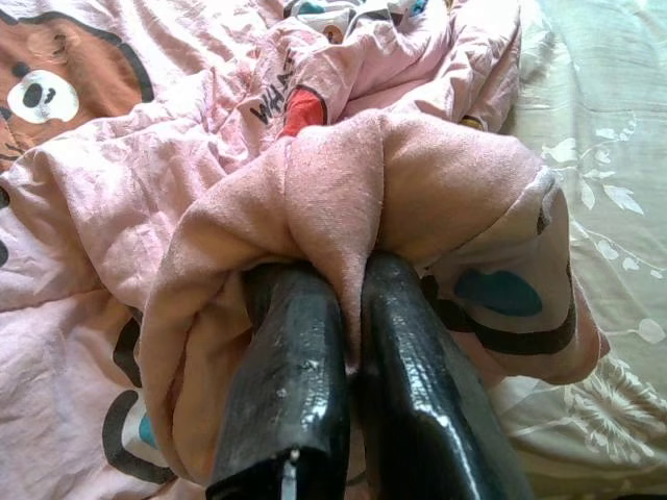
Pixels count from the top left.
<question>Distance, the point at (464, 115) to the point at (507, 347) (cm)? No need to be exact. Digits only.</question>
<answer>30</answer>
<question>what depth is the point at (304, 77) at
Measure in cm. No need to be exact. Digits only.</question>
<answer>34</answer>
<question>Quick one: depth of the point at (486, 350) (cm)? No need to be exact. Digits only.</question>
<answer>14</answer>
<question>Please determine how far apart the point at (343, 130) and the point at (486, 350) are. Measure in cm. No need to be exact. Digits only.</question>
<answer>9</answer>
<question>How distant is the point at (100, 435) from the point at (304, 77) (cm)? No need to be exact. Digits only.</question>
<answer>29</answer>
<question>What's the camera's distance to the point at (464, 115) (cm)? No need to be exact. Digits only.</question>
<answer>39</answer>
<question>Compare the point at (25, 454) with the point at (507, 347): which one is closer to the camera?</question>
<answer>point at (507, 347)</answer>
